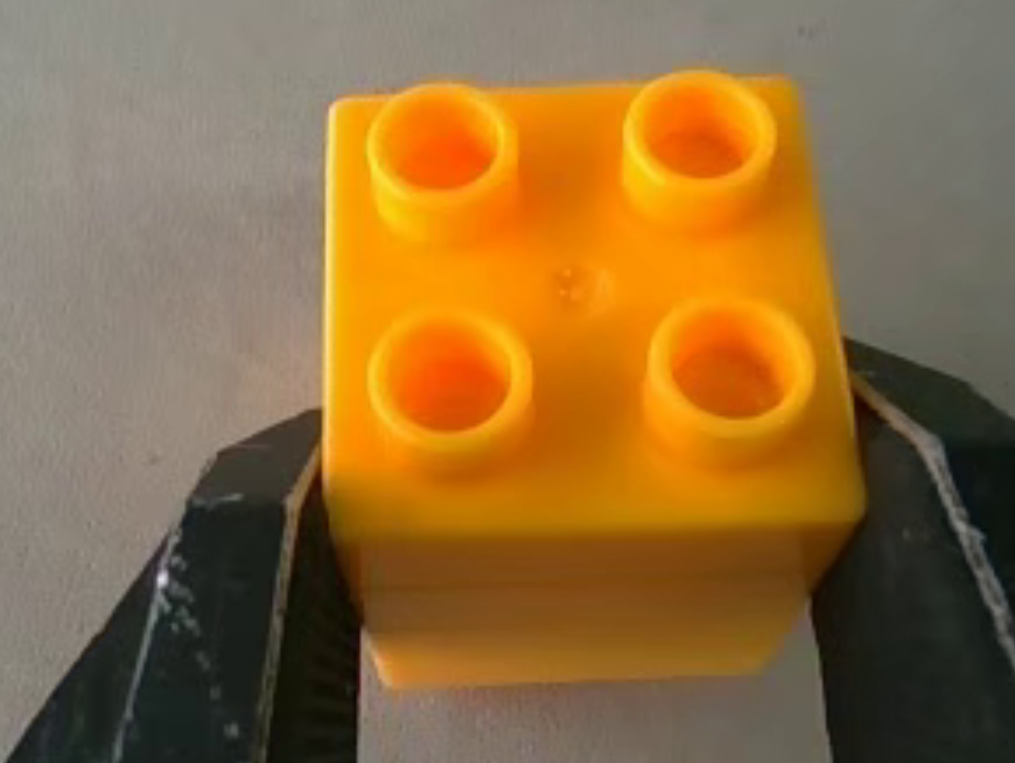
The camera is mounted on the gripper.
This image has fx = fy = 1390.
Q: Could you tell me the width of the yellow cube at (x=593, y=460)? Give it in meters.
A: Roughly 0.033 meters
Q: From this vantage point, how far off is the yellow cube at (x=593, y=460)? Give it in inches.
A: Roughly 3.3 inches
